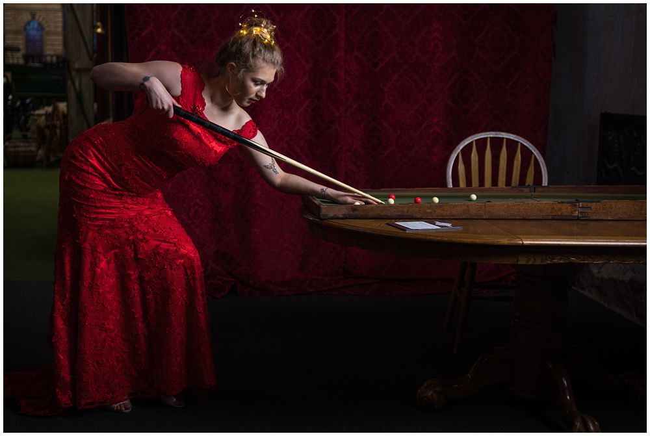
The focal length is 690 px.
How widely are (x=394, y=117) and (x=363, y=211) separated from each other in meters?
1.98

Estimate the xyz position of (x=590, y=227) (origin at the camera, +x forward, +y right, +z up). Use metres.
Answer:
(2.03, 0.78, -0.03)

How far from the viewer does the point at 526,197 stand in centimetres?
258

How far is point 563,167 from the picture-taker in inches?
167

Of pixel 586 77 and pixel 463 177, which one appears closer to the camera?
pixel 463 177

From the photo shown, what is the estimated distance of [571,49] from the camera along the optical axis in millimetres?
4117

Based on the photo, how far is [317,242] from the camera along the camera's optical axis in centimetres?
411

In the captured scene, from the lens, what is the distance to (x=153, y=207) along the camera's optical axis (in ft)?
7.97

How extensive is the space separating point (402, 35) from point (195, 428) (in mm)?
2574

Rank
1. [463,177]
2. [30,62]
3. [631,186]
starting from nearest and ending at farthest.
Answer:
[631,186]
[463,177]
[30,62]

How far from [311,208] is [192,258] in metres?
0.44

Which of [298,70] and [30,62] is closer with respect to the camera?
[298,70]

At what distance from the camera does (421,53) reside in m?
3.98

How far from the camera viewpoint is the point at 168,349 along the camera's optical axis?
232 centimetres

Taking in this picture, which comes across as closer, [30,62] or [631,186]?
[631,186]

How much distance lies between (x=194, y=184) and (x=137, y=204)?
1.53m

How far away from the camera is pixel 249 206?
4.00 metres

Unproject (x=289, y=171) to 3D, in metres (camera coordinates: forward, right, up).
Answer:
(3.93, -0.20, 0.27)

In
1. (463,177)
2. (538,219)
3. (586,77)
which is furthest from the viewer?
(586,77)

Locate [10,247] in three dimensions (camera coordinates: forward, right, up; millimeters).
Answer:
(5090, -2330, -222)

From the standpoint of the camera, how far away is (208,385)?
7.80 ft

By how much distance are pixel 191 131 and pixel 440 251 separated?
37.8 inches

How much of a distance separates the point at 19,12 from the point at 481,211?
15516 millimetres
